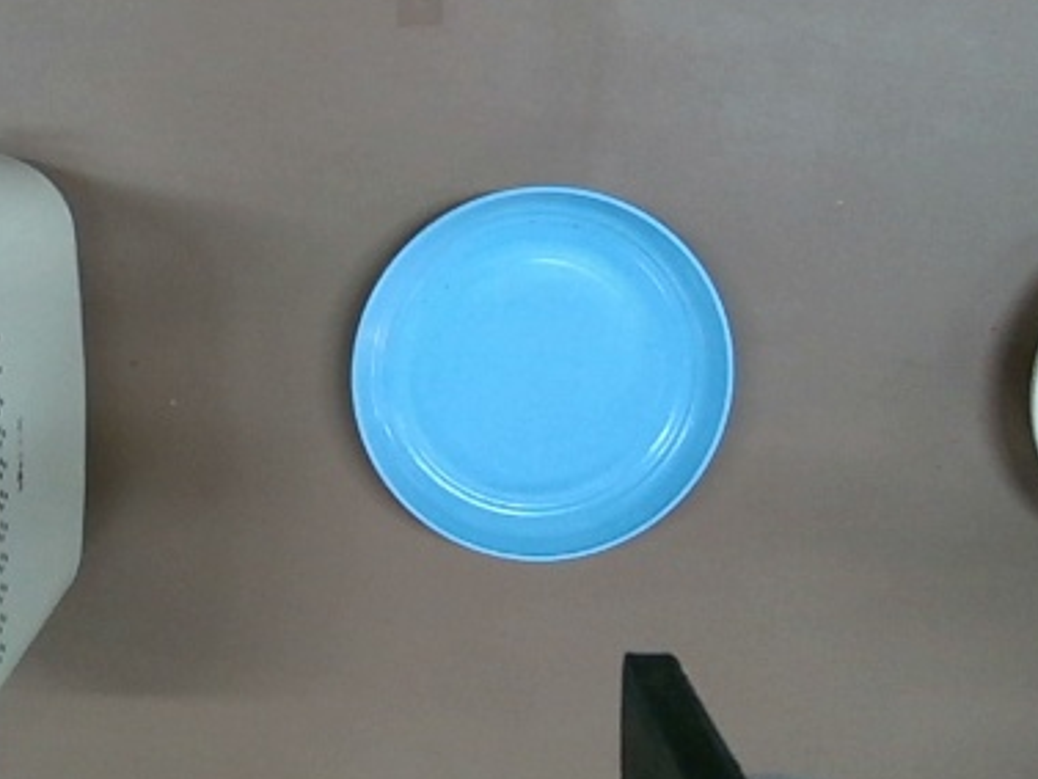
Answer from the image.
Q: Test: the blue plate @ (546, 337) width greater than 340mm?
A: Nope.
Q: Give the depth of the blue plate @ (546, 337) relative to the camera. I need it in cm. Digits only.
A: 56.8
